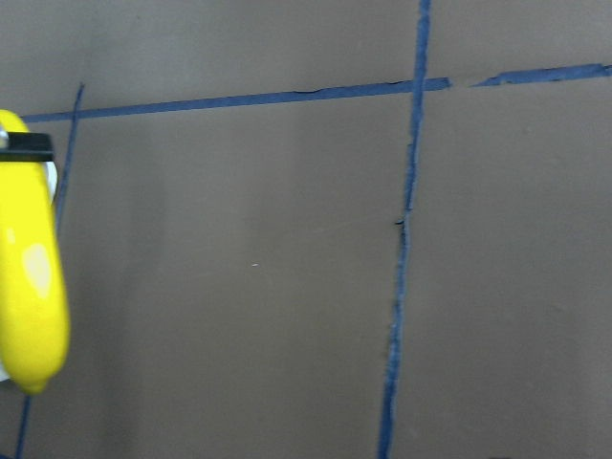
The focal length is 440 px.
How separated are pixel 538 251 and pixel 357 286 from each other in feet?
0.440

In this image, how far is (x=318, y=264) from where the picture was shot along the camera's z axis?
0.372 meters

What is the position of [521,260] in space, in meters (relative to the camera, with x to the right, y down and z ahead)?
(0.151, 0.023, 0.311)

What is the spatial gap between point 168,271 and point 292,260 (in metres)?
0.135

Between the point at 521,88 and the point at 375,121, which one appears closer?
the point at 521,88

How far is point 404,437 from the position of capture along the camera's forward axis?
32.7 centimetres

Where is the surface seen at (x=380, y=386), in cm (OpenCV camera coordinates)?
(5.6, 12.2, 33.9)

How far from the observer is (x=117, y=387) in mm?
443

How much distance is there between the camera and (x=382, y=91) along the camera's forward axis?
36.9 centimetres

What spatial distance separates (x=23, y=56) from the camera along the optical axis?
58.4 centimetres

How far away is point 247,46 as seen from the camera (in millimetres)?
433

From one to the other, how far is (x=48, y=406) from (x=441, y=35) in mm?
537

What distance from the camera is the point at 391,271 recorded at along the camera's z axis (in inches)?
13.65

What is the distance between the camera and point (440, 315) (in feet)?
1.075

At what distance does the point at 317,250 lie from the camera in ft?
1.228

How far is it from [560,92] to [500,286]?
5.70 inches

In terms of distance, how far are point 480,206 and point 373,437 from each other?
7.56 inches

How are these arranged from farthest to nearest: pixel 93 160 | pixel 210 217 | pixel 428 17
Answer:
1. pixel 93 160
2. pixel 210 217
3. pixel 428 17

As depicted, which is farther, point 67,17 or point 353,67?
point 67,17

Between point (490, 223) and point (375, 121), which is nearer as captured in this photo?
point (490, 223)

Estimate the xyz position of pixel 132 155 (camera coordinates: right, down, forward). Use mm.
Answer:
(-188, -78, 477)

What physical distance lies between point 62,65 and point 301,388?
485 millimetres

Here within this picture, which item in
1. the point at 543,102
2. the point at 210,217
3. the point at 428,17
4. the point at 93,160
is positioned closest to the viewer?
the point at 543,102
